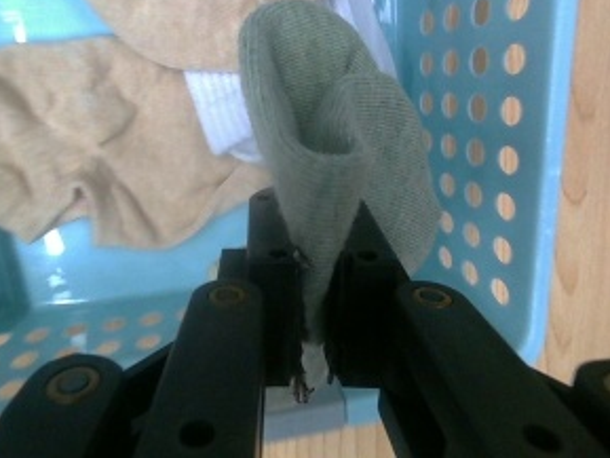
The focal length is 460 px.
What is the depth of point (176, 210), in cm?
19.3
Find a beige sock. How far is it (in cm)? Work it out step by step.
Pixel: (62, 123)
Edge pixels: (96, 39), (96, 241)
Size in the image = 241 - 39 = 202 px
Real size ≈ 8.0 cm
Distance from the camera = focal length * real size / size in the image = 460 * 8.0 / 202 = 18.2 cm
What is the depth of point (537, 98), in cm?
12.7
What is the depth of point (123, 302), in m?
0.201
